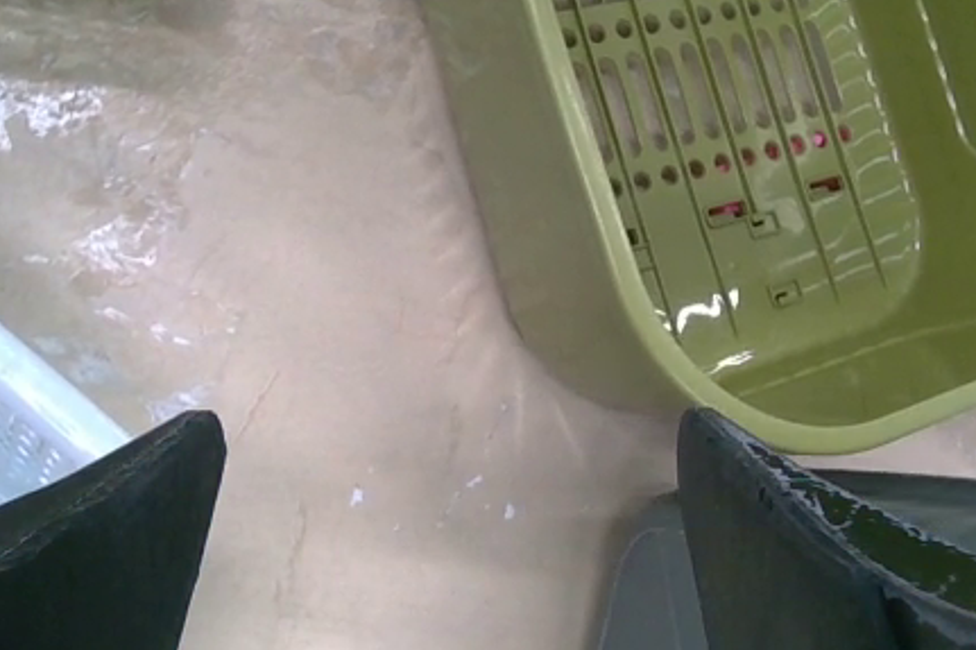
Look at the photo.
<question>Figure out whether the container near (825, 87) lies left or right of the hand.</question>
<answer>right</answer>
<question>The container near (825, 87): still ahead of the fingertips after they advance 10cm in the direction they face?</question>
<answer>yes</answer>
